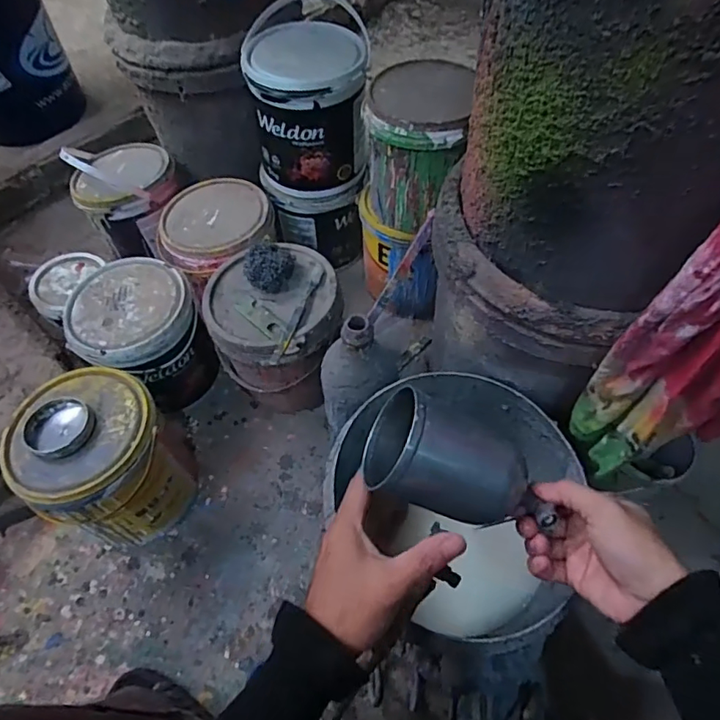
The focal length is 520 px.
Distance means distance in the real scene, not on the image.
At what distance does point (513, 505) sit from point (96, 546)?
651 mm

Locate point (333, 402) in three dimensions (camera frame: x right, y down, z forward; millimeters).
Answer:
(-31, 51, 627)

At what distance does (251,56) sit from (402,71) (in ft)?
0.71

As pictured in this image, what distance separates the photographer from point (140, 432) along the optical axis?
0.63m

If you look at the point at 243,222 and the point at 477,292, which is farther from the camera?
the point at 243,222

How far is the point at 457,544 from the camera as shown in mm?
325

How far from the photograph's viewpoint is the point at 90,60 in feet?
5.04

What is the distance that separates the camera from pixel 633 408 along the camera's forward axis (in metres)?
0.48

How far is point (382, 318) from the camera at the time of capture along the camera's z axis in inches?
37.27

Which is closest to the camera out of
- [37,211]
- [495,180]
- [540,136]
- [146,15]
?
[540,136]

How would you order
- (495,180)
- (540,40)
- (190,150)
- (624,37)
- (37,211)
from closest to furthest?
1. (624,37)
2. (540,40)
3. (495,180)
4. (190,150)
5. (37,211)

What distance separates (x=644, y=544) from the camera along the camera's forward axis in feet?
1.11

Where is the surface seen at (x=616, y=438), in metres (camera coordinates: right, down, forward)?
(0.249, 0.077, 0.514)

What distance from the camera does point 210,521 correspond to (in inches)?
30.44

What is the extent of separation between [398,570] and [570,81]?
32.5cm

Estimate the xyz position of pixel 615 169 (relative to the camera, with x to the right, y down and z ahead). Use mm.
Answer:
(172, -128, 352)

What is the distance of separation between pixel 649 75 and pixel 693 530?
0.68 meters

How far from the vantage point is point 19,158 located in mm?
1120

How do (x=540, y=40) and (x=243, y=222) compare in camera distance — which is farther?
(x=243, y=222)

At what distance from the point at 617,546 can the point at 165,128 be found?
928 mm

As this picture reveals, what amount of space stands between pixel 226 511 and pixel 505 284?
53.3cm

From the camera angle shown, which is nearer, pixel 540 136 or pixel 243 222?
pixel 540 136

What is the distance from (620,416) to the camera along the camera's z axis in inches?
19.65
